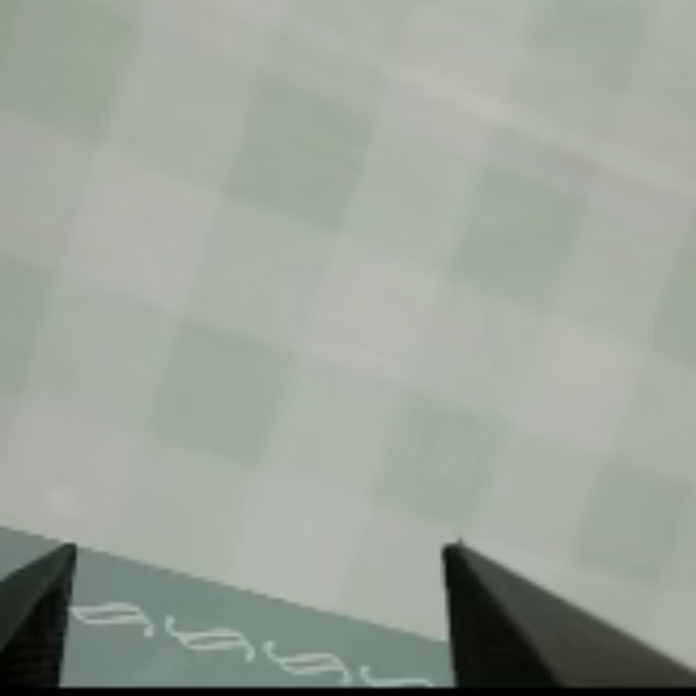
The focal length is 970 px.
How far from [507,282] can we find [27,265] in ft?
0.52

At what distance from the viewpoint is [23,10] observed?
0.28m

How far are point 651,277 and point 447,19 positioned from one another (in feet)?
0.38

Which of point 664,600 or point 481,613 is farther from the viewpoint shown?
point 664,600

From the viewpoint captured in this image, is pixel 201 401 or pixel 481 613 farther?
pixel 201 401

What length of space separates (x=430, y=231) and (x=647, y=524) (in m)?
0.14

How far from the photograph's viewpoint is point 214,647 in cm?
31.3

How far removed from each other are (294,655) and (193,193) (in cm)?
15.5

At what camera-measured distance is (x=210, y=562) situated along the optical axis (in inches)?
12.26

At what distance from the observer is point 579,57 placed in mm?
344

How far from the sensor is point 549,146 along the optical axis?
0.34m

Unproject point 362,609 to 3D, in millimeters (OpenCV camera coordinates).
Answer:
(5, 88, 329)

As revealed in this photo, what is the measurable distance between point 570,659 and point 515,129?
229 mm

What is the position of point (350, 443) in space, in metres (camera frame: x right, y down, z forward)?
(0.001, 0.032, 0.324)

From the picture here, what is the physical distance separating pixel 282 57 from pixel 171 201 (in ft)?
0.19

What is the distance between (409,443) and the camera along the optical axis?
331mm

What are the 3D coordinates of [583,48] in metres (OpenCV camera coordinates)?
(0.079, -0.101, 0.344)

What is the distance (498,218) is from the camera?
0.34 meters

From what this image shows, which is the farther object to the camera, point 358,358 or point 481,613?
point 358,358

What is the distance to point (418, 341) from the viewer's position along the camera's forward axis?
1.084 feet

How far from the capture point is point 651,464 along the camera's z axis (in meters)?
0.36
